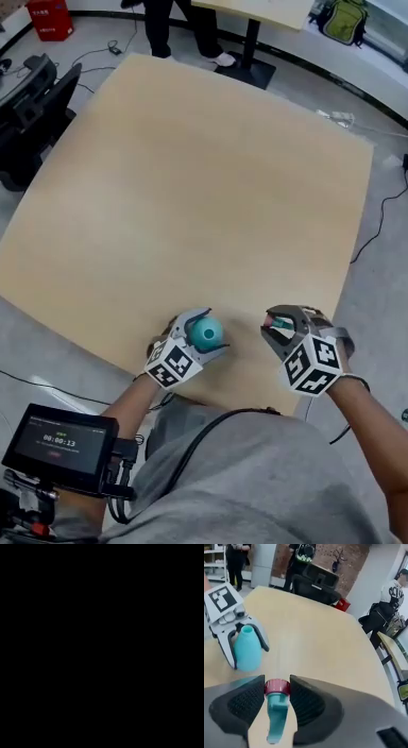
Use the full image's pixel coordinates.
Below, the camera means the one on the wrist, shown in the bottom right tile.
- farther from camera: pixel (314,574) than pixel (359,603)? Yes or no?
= No
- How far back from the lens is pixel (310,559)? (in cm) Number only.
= 122.2
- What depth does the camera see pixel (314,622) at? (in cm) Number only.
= 56.7
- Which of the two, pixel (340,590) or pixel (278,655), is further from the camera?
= pixel (340,590)
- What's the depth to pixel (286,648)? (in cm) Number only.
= 36.5
